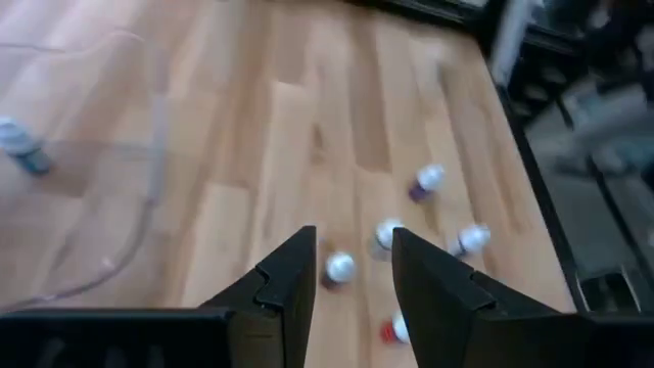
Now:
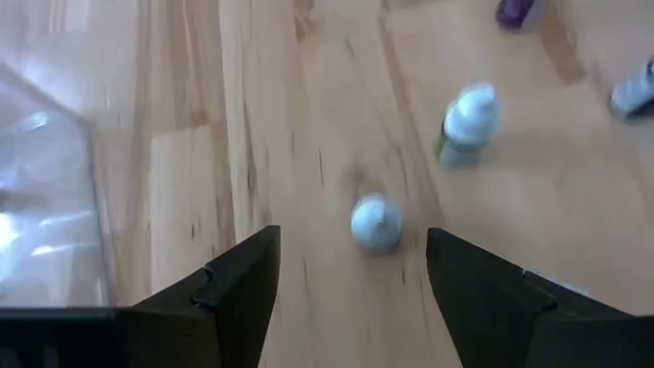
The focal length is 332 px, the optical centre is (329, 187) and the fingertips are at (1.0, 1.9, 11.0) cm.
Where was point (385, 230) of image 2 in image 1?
[349, 271]
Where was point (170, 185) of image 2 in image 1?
[215, 216]
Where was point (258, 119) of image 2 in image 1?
[278, 196]
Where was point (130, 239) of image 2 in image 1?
[179, 242]
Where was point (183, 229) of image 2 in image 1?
[218, 247]
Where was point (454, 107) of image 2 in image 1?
[382, 226]
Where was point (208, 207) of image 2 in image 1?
[238, 237]
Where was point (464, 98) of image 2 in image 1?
[388, 223]
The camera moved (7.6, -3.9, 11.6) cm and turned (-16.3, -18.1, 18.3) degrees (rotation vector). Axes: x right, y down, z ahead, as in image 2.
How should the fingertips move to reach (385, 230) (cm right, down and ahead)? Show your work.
In image 1: (349, 271)
Lens distortion: small
With the camera's turn undone = (349, 271) rotated by (16.3, 18.1, -18.3) degrees = (469, 150)
Disparity in x = 469 - 385 = 84 px
Pixels from centre = 469 - 329 = 140 px
Depth = (focal length · move right - pixels from centre · move ahead) / disparity = (332 · 7.6 - 140 · 11.6) / 84 = (2523.2 - 1624) / 84 = 899.2 / 84 = 10.7 cm
Right of the camera = (x - centre x) · depth / focal length = (385 - 329) · 10.7 / 332 = 1.8 cm
Down from the camera = (y - centre y) · depth / focal length = (230 - 187) · 10.7 / 332 = 1.4 cm
From the fingertips = (right, down, depth) - fingertips = (1.8, 1.4, 10.7) - (1.0, 1.9, 11.0) = (0.8, -0.5, -0.3) cm
Between the fingers? yes
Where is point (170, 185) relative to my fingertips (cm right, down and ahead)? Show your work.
In image 1: (215, 216)
Lens distortion: small
With the camera's turn undone = (215, 216) rotated by (16.3, 18.1, -18.3) degrees = (322, 139)
Disparity in x = 322 - 170 = 152 px
Pixels from centre = 322 - 329 = -7 px
Depth = (focal length · move right - pixels from centre · move ahead) / disparity = (332 · 7.6 - (-7) · 11.6) / 152 = (2523.2 - (-81.2)) / 152 = 2604.4 / 152 = 17.1 cm
Right of the camera = (x - centre x) · depth / focal length = (170 - 329) · 17.1 / 332 = -8.2 cm
Down from the camera = (y - centre y) · depth / focal length = (185 - 187) · 17.1 / 332 = -0.1 cm
From the fingertips = (right, down, depth) - fingertips = (-8.2, -0.1, 17.1) - (1.0, 1.9, 11.0) = (-9.2, -2.0, 6.1) cm
Between the fingers? no
